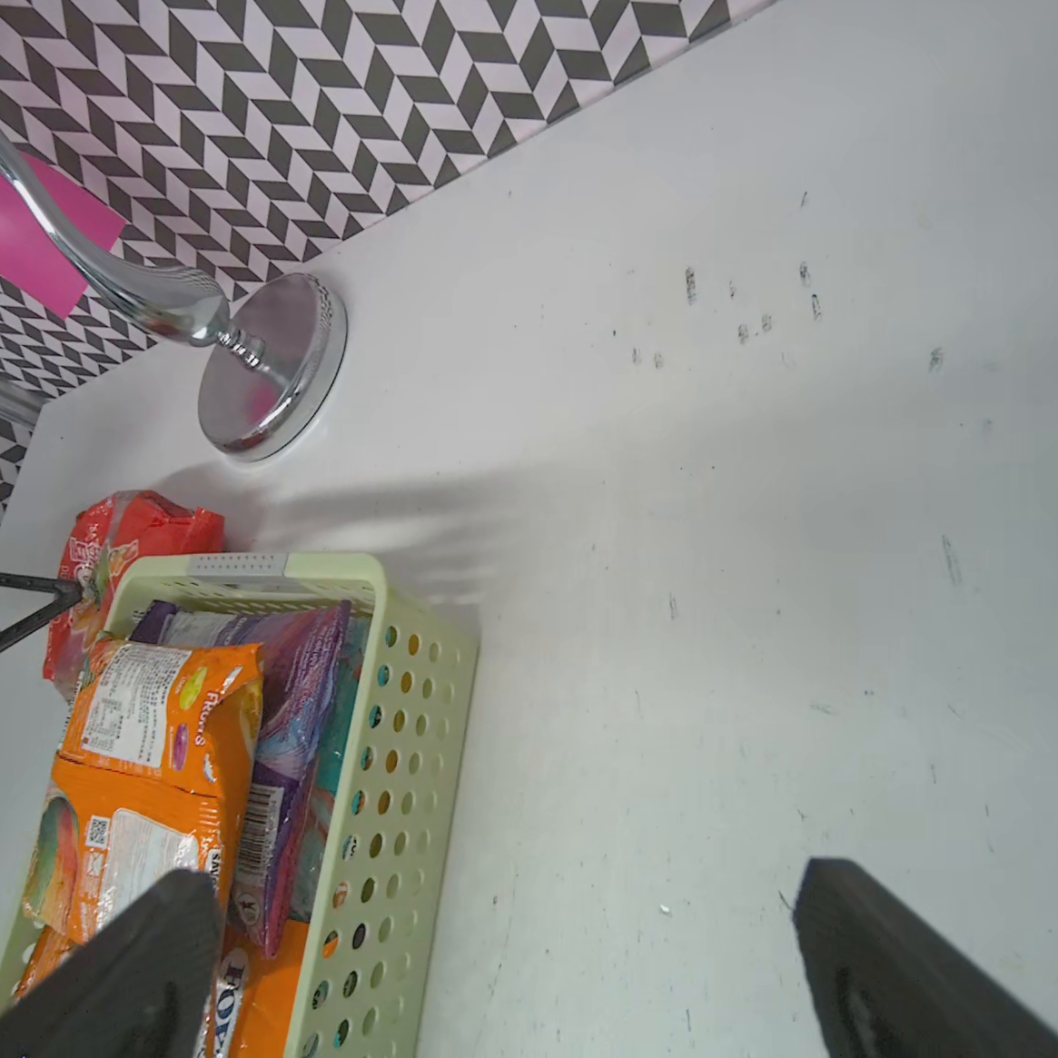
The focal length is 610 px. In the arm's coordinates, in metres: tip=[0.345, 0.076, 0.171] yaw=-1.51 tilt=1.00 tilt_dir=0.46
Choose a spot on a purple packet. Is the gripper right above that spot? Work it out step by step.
Purple packet: at (296, 686)
Spot straight below the gripper: (700, 854)
Gap right in the picture ≈ -0.160 m
Gap up in the picture ≈ 0.063 m
Picture right, in the arm's axes = (cos(yaw), sin(yaw)) = (cos(-1.51), sin(-1.51)) = (0.061, -0.998)
Picture up, in the arm's axes = (-sin(yaw), cos(yaw)) = (0.998, 0.061)
Move = gap right * picture right + gap up * picture up = -0.160 * (0.061, -0.998) + 0.063 * (0.998, 0.061) = (0.053, 0.164) m
New position = tip + move = (0.345, 0.076) + (0.053, 0.164) = (0.398, 0.240) m
Distance to move = sqrt(0.053^2 + 0.164^2) = 0.172 m
Lined up (within 0.02 m)? 0.172 >= 0.02, so no
